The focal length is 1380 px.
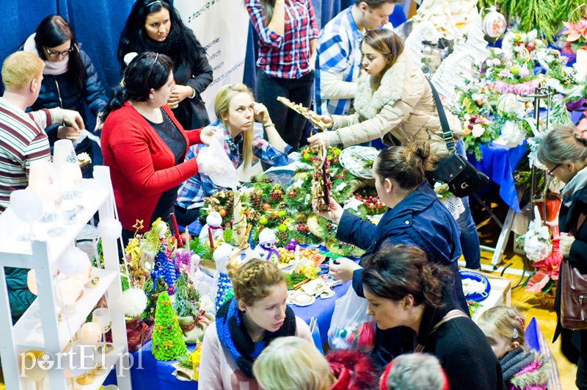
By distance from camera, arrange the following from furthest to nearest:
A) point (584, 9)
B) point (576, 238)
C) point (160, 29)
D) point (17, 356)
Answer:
1. point (584, 9)
2. point (160, 29)
3. point (576, 238)
4. point (17, 356)

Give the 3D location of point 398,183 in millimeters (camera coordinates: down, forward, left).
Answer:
(-46, 5703, -432)

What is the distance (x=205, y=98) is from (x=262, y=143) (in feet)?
8.39

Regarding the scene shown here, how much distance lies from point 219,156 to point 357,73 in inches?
160

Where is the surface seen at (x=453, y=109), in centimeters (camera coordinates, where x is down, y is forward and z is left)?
(-66, 1064, -123)

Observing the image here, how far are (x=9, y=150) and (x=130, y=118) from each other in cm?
71

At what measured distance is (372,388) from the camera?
13.1 feet

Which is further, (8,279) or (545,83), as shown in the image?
(545,83)

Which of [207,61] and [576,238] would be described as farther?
[207,61]

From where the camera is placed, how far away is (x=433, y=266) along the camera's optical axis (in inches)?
179

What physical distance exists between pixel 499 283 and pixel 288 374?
4.28 metres

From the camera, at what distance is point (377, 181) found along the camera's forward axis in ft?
19.1

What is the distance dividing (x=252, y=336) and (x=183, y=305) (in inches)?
49.6

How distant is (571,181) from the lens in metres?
7.14

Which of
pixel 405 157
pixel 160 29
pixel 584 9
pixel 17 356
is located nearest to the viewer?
pixel 17 356

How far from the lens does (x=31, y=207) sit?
14.8 ft

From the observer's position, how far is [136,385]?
19.9 feet

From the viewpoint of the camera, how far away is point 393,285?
14.2 feet

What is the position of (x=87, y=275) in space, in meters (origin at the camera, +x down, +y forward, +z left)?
(0.30, 5.24, 0.78)

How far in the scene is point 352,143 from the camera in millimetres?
8625

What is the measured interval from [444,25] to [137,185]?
6.34 m

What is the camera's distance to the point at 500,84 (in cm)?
1061

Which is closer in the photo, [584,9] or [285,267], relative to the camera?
[285,267]
